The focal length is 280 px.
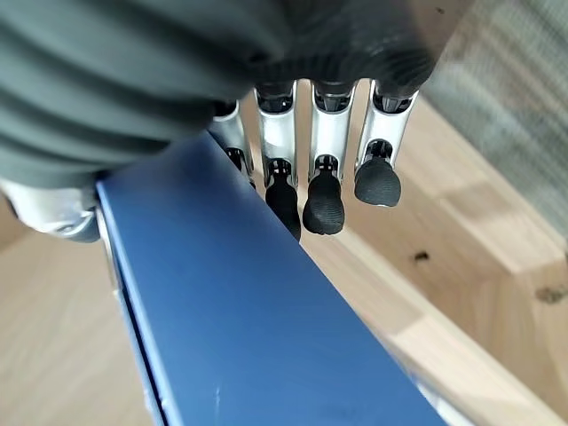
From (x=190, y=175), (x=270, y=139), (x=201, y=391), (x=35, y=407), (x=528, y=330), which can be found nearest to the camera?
(x=201, y=391)

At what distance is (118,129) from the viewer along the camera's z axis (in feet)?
0.230

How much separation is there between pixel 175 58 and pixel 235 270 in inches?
2.04

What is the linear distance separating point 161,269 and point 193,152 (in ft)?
0.170

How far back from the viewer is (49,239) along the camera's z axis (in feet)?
1.314

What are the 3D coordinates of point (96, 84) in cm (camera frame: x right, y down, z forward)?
(-3.7, -3.0, 5.9)

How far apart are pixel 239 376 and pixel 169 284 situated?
0.027 meters

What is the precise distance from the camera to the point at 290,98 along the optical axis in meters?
0.115

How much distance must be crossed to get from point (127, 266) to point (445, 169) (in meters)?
0.653

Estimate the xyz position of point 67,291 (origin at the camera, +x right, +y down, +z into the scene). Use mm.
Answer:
(-282, 91, 392)

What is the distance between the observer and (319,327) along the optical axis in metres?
0.070

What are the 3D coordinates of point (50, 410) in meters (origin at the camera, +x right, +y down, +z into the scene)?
(-0.285, 0.239, 0.359)

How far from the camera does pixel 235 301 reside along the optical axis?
70 millimetres

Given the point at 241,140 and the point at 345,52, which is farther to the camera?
the point at 241,140

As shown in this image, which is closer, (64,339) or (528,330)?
(64,339)

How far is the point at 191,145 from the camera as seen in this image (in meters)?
0.108

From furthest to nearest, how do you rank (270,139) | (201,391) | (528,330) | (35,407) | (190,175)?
(528,330) > (35,407) > (270,139) > (190,175) > (201,391)

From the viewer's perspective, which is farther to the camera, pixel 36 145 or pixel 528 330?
pixel 528 330

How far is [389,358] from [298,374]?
22 millimetres

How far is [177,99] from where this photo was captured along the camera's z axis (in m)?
0.070

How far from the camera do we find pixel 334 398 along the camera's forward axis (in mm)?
61

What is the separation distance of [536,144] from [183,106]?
733mm

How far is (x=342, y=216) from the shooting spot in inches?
4.93
